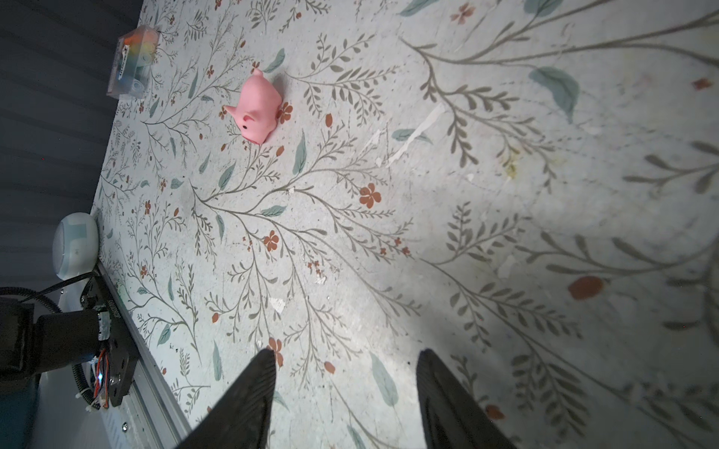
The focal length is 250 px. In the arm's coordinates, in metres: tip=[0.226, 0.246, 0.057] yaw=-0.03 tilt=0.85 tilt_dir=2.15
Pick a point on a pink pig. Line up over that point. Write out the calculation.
Pink pig: at (260, 100)
Where the gripper would land: (393, 335)
Gap right in the image ~ -0.087 m
Gap up in the image ~ 0.149 m
Image right, in the arm's axes = (cos(yaw), sin(yaw)) = (cos(-0.03), sin(-0.03)) = (1.000, -0.030)
Image up, in the arm's axes = (-sin(yaw), cos(yaw)) = (0.030, 1.000)
Move = gap right * image right + gap up * image up = -0.087 * (1.000, -0.030) + 0.149 * (0.030, 1.000) = (-0.083, 0.152) m
Goal = tip + move = (0.226, 0.246) + (-0.083, 0.152) = (0.143, 0.398) m
Distance to move = sqrt((-0.083)**2 + 0.152**2) = 0.173 m
Lined up to begin with (within 0.02 m)? 0.173 >= 0.02, so no
